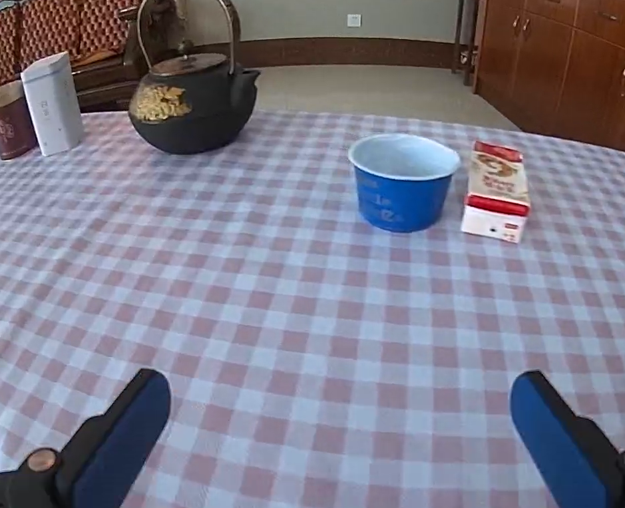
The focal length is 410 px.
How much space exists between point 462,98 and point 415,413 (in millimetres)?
2118

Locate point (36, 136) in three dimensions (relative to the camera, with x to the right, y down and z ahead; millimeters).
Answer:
(-379, -160, 448)

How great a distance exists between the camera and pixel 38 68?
39.6 cm

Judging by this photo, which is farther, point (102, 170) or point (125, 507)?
point (102, 170)

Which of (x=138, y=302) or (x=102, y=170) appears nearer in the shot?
(x=138, y=302)

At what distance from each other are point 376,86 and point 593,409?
213.5cm

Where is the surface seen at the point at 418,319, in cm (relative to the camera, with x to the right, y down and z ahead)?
(6.5, 4.1, 24.2)

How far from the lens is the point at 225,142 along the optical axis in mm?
435

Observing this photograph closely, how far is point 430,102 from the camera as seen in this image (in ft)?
6.166

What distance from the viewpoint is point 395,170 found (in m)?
0.338

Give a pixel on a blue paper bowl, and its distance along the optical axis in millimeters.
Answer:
(403,191), 282 millimeters

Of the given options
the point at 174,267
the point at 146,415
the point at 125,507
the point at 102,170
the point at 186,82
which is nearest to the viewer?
the point at 146,415

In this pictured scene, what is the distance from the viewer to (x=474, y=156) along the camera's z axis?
334mm

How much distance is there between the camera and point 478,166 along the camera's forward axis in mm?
321

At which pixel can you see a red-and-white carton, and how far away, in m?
[498,191], 0.290 m

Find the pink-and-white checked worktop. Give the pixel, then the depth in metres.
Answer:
[282, 336], 0.237 metres

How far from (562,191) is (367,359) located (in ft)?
0.951

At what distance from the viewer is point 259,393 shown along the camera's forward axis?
20.6 cm

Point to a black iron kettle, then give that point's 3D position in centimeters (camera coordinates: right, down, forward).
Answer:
[192, 103], at (-12.1, -15.0, 37.7)

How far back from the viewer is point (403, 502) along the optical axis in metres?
0.156

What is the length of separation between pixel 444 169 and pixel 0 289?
0.384 metres
